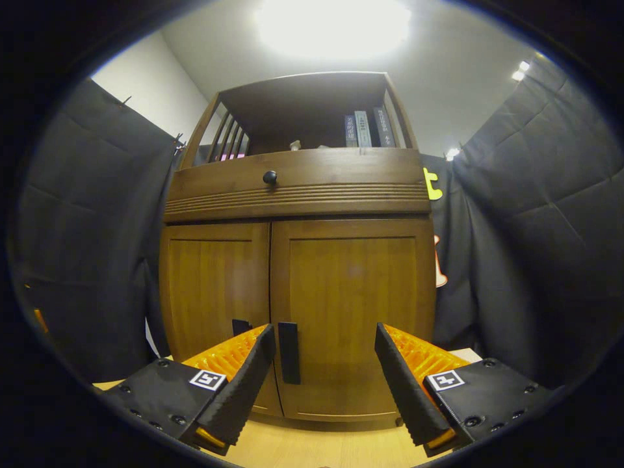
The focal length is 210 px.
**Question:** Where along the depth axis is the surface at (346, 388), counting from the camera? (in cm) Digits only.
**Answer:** 27.6

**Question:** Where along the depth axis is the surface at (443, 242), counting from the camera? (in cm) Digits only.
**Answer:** 99.1

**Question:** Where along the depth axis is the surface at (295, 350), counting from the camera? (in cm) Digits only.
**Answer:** 28.6

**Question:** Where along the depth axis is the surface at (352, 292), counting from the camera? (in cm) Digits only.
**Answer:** 30.6

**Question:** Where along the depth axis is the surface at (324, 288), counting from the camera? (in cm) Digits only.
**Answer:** 31.5

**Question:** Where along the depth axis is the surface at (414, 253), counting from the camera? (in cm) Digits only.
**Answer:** 30.0

